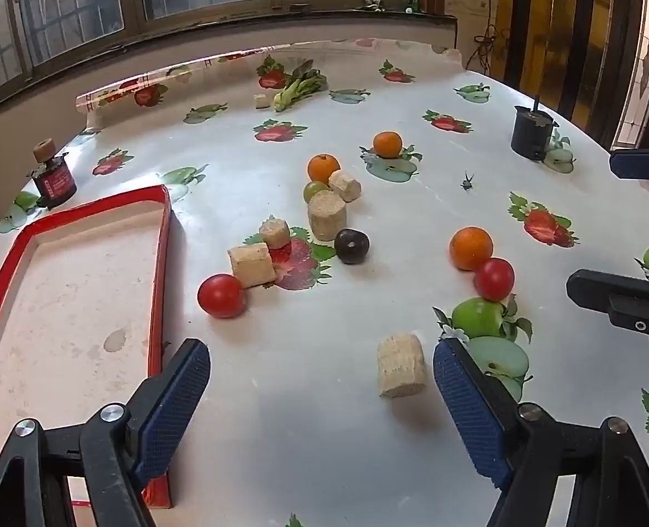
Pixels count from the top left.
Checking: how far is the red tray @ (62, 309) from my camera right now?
24.1 centimeters.
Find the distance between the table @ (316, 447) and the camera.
Estimated at 17.5 centimeters.
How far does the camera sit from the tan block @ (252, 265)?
Roughly 24.9 centimeters.
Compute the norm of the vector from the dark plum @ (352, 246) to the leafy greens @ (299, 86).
It's about 42.3 centimeters.
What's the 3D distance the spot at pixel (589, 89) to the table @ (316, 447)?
Approximately 177.5 centimeters.
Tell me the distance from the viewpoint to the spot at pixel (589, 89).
106.2 centimeters, roughly.
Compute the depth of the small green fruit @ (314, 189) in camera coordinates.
Approximately 31.7 centimeters.
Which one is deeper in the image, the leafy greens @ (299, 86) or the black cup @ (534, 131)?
The leafy greens is farther.
